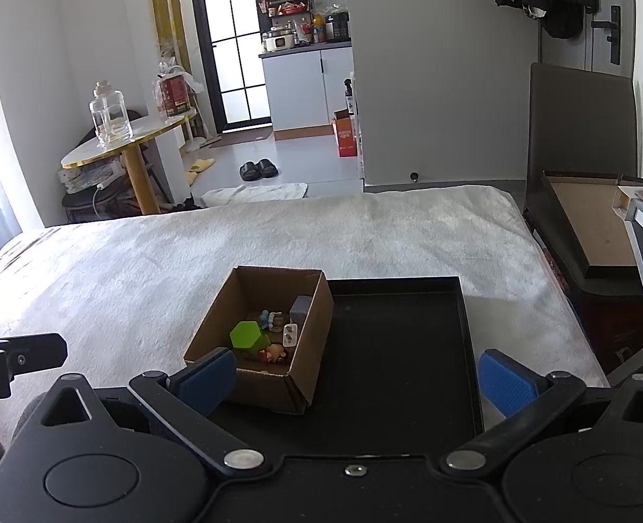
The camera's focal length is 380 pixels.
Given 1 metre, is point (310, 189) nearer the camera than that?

nope

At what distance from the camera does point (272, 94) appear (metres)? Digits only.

2.852

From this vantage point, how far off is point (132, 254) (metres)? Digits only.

0.924

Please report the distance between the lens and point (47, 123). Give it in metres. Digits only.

1.488

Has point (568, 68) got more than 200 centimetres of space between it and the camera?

nope

